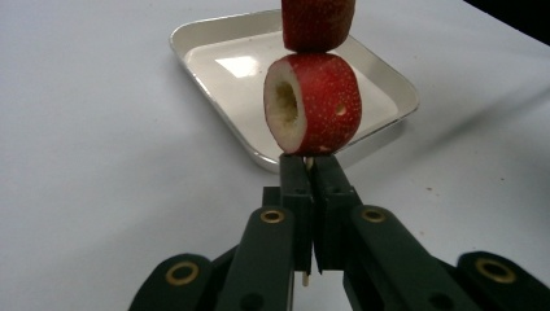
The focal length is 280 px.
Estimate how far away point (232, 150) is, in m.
0.170
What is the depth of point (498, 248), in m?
0.164
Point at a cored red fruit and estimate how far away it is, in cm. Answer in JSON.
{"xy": [311, 97], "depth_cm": 7.3}
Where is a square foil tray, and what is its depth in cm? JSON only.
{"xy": [227, 48], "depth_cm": 23.0}
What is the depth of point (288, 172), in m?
0.087
